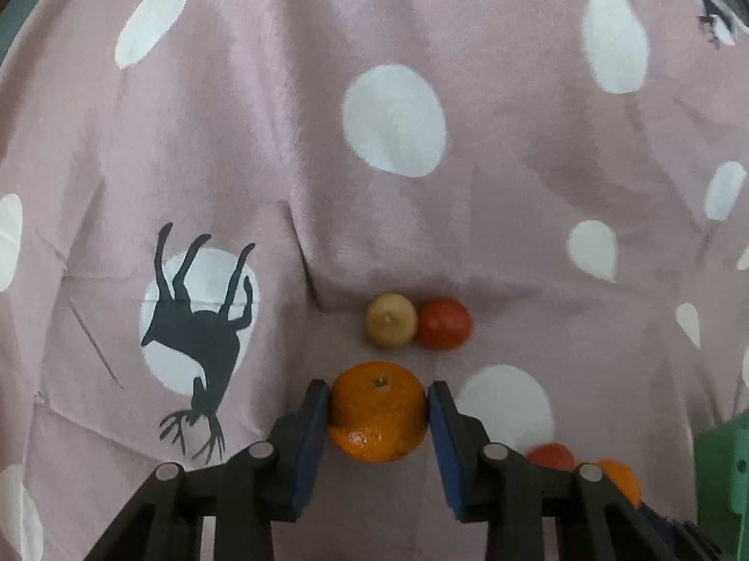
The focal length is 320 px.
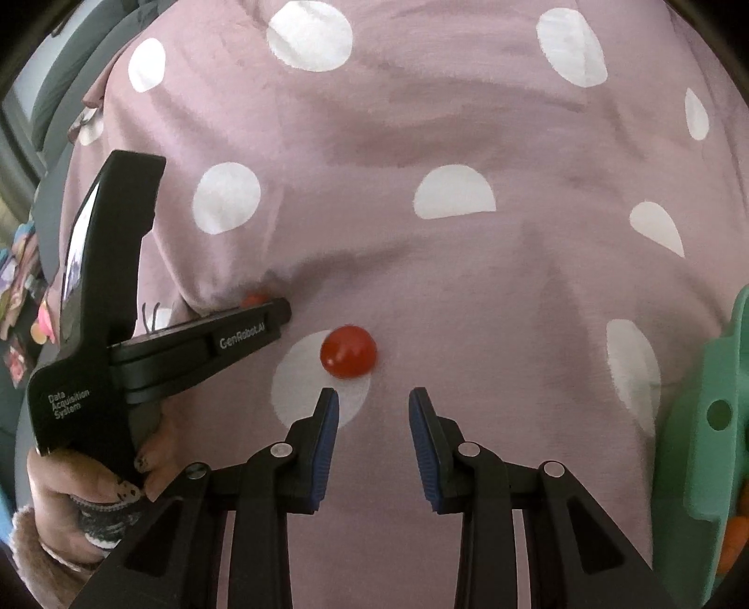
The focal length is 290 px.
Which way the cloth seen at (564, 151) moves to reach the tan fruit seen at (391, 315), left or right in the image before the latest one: left.
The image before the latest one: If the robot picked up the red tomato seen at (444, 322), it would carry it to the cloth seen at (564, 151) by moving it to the right in the frame.
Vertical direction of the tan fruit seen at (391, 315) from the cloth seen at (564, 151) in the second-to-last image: down
